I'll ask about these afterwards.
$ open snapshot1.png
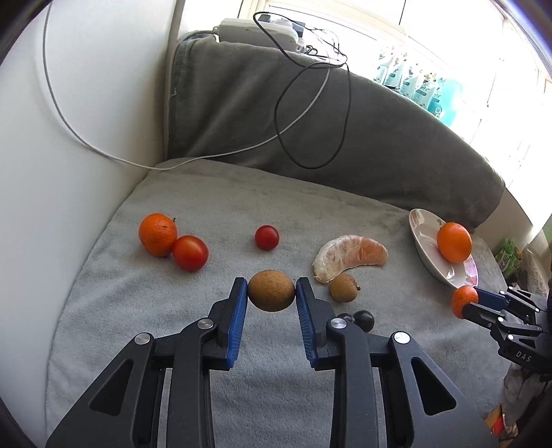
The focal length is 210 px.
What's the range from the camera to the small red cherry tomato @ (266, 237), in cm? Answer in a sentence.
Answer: It's about 21.4 centimetres away.
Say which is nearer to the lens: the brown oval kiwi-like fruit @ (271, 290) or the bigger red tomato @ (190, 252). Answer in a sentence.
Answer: The nearer one is the brown oval kiwi-like fruit.
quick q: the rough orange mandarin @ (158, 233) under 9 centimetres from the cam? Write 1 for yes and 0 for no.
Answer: 0
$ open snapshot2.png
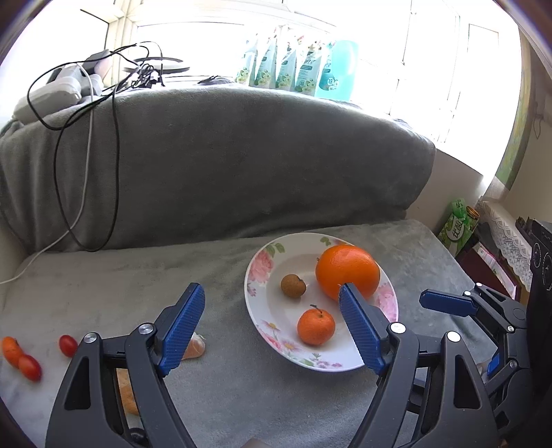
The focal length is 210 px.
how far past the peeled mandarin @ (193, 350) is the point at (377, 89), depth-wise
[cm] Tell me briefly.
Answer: Looks like 85.6 centimetres.
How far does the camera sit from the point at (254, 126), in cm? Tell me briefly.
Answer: Close to 22.5 centimetres.
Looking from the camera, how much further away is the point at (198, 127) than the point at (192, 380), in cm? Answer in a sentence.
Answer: Depth difference is 5.7 centimetres.
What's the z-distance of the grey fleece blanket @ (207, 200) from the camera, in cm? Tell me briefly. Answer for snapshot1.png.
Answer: Roughly 25.3 centimetres from the viewpoint.
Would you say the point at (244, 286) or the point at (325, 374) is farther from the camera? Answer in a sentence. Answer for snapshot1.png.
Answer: The point at (325, 374), it's more distant.
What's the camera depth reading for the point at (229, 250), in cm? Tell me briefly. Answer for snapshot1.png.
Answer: Roughly 21.1 centimetres.
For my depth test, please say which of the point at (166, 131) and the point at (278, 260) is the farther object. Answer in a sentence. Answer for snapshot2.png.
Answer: The point at (278, 260) is farther.
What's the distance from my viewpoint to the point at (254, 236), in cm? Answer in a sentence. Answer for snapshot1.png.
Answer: The point at (254, 236) sits about 23.1 centimetres away.
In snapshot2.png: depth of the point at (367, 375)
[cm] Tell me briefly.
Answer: Around 16.6 centimetres.
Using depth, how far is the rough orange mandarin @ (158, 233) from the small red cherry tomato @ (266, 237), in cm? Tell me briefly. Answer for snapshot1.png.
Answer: Estimated: 10.5 centimetres.
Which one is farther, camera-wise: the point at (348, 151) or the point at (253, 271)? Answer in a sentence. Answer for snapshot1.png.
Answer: The point at (348, 151) is the farther one.
